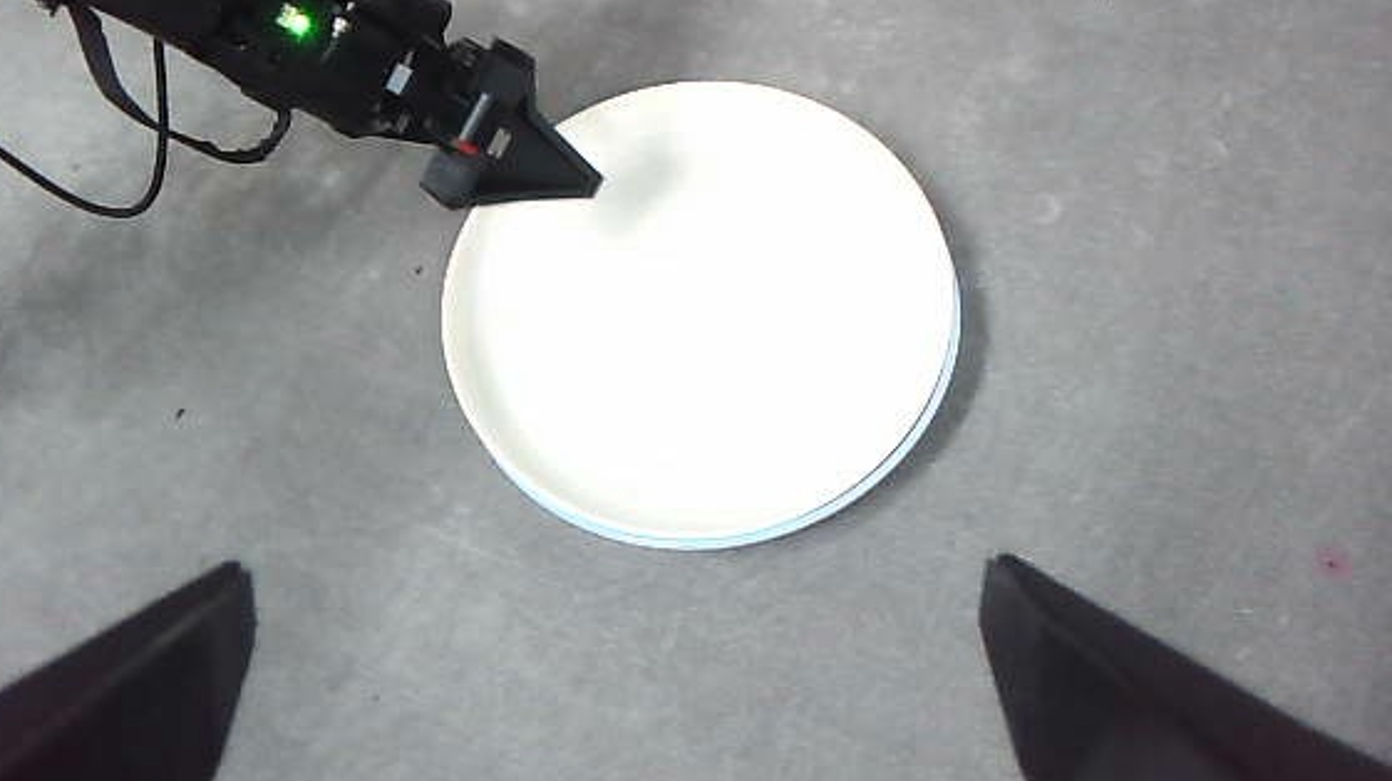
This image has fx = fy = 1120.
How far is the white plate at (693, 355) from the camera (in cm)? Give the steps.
Real size ≈ 20.2 cm
Opposite edges: (527, 491), (882, 145)
Size in pixels = √((882 - 527)² + (491 - 145)²) = 496 px
Distance = focal length · real size / size in pixels = 1120 · 20.2 / 496 = 45.6 cm
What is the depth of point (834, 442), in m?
0.42
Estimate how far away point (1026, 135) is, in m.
0.49
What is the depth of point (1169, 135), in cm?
47.1
